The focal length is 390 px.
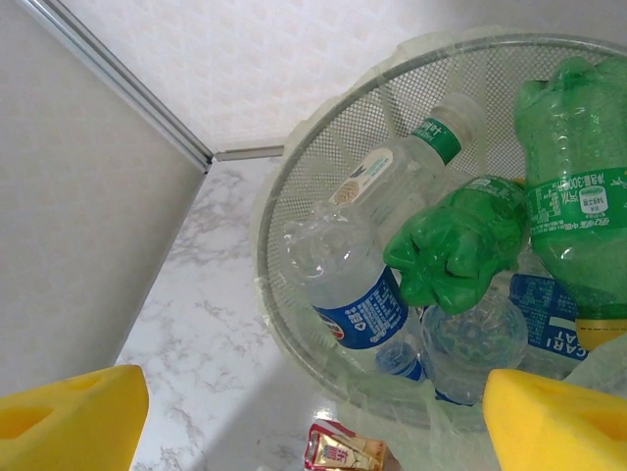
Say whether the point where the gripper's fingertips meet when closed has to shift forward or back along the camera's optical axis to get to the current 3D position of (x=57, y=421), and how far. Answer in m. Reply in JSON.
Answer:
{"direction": "back", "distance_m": 0.029}

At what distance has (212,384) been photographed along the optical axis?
58.7cm

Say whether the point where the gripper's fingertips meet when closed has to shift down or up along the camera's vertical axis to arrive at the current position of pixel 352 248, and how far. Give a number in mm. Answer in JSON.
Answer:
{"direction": "up", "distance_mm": 30}

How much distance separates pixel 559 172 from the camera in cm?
20.8

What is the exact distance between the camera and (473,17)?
45.6 centimetres

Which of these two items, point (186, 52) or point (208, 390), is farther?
point (186, 52)

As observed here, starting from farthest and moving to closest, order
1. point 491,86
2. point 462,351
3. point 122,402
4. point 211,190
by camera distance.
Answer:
point 211,190 > point 491,86 > point 462,351 > point 122,402

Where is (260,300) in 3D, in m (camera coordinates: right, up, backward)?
(-0.035, -0.041, -0.254)

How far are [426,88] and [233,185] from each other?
56.5 cm

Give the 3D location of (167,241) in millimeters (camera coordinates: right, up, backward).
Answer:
(-339, -7, -893)

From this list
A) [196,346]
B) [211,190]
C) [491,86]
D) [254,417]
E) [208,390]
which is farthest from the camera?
[211,190]

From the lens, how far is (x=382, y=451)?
1.253 ft

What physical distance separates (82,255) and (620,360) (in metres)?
0.809

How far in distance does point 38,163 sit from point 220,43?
378mm

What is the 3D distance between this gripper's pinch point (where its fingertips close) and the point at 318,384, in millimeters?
122

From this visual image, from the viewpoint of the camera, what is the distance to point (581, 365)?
147 mm

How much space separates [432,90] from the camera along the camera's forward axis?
1.015 feet

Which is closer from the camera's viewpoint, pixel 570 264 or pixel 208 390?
pixel 570 264

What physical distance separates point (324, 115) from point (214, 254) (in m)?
0.480

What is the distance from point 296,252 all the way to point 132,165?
2.348 ft

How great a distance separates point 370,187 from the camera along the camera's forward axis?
280 millimetres

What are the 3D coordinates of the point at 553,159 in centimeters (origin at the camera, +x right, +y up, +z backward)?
(13.3, 4.4, -21.2)

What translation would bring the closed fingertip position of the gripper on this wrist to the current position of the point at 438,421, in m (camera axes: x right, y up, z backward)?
(0.052, -0.041, -0.068)

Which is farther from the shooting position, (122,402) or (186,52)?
(186,52)

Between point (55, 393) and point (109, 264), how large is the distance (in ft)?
2.590

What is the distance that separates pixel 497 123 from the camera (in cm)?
31.9

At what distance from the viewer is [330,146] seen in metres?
0.325
